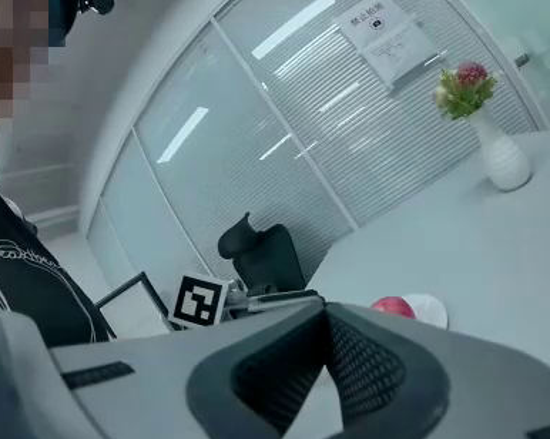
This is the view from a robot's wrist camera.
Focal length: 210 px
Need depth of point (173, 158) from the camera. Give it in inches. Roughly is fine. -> Approximately 62in.
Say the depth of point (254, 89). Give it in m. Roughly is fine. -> Roughly 1.14m.
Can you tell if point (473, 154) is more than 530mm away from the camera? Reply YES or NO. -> YES.
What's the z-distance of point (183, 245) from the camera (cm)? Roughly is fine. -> Point (183, 245) sits about 174cm away.
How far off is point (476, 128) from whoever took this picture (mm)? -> Depth: 318mm.
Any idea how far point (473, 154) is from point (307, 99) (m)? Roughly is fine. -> roughly 0.89m
